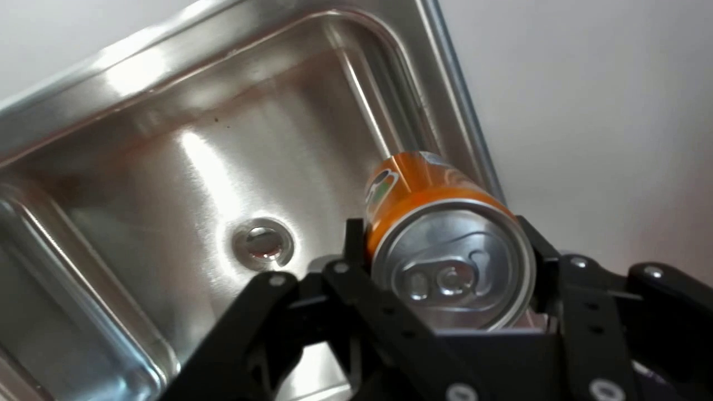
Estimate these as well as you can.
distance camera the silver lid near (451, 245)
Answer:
around 14.0 centimeters
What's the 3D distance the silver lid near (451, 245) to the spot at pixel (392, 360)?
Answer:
around 6.5 centimeters
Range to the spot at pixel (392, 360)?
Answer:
around 8.2 centimeters
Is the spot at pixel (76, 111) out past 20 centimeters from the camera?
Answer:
yep
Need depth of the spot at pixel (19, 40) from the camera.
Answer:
around 28.1 centimeters
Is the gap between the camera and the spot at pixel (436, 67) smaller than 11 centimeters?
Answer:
nope
